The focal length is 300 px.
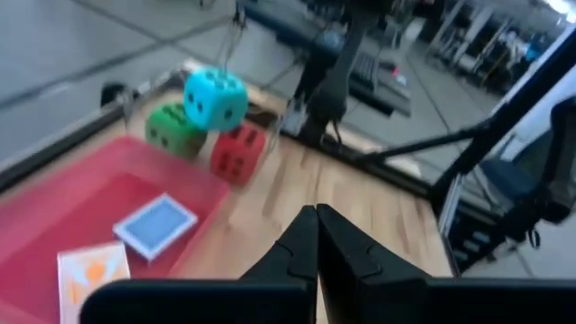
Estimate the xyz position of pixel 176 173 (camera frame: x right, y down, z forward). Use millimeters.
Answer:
(-177, 18, 465)

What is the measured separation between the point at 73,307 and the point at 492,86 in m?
5.98

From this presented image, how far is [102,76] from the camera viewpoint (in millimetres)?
2260

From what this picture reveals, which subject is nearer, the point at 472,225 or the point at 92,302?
the point at 92,302

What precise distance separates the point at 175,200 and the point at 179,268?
11.9 cm

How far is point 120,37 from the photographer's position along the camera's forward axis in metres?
2.82

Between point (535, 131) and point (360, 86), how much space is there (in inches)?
78.55

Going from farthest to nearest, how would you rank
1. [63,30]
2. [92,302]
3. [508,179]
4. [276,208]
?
[63,30]
[508,179]
[276,208]
[92,302]

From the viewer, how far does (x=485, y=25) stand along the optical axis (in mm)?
4590

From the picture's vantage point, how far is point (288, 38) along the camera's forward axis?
44.11 inches

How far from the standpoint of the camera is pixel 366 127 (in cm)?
299.8

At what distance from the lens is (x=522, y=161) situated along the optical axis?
7.599 feet

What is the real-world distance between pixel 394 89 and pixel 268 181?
0.89 metres

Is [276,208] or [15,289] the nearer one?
[15,289]

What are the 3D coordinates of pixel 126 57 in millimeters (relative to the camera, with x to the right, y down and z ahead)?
(-1418, -911, 2571)

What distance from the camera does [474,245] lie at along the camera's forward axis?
80.5cm

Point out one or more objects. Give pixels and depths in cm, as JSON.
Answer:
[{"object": "green die", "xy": [176, 128], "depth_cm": 48.6}, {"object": "teal die", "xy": [215, 98], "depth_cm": 46.2}]

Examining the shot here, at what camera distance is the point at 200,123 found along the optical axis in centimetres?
48.9
